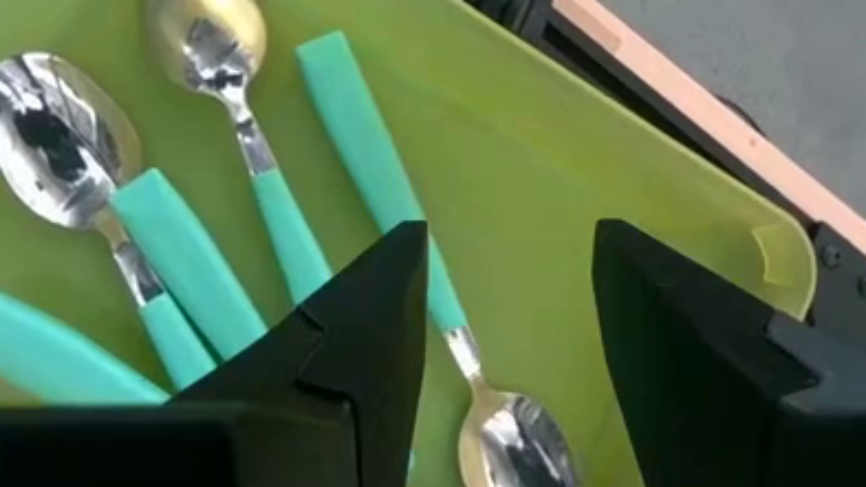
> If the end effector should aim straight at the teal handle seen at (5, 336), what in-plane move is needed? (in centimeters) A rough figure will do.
left: 14, down: 6
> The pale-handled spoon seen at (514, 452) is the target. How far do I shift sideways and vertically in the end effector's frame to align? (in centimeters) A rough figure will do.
right: 1, down: 12
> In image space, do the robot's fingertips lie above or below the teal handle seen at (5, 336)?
above
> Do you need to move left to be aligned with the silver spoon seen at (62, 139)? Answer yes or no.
yes
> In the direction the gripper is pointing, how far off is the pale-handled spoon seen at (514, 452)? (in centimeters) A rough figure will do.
9
